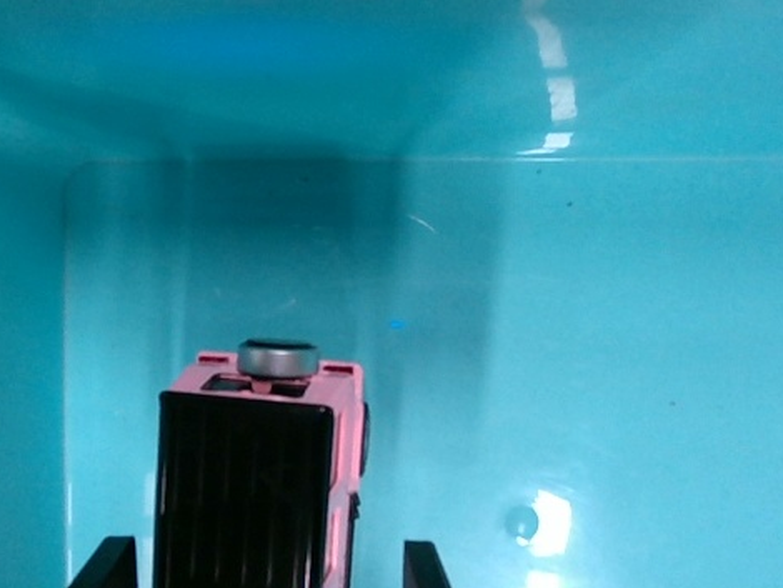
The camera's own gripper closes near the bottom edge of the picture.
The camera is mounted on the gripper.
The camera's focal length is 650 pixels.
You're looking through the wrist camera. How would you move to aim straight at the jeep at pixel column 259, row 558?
left 0.2 cm / up 1.1 cm
